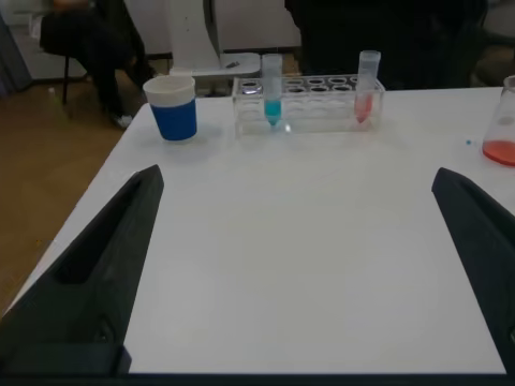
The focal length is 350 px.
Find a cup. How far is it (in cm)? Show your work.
Position in the image: (177, 113)
Edges: (168, 76), (171, 139)
Size in pixels = sqrt((171 - 168)^2 + (139 - 76)^2) = 63 px
Physical size: about 10.2 cm
Depth = focal length * physical size / size in pixels = 350 * 10.2 / 63 = 56.7 cm
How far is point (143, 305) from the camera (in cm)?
32.8
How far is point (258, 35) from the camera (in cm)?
321.8
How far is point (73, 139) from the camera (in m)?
2.092
